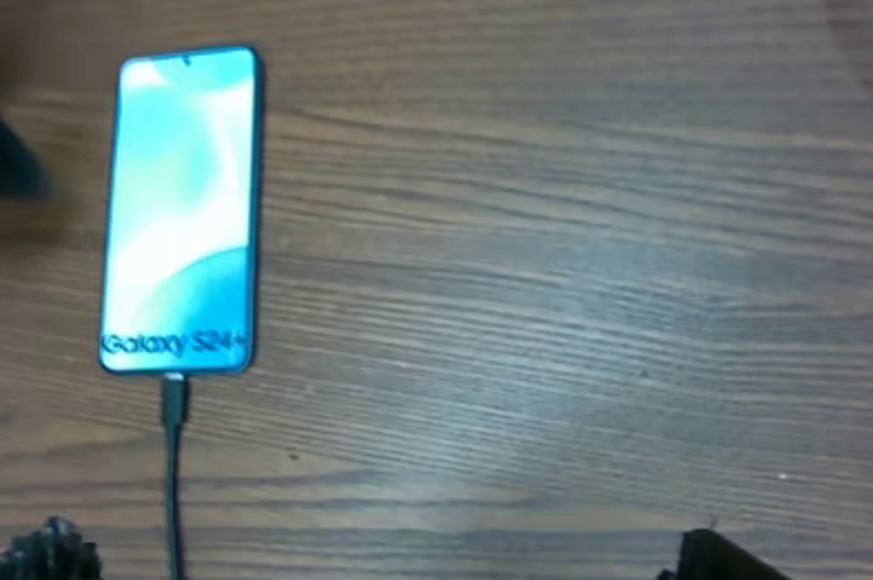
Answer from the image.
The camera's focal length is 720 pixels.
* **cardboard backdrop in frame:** nope
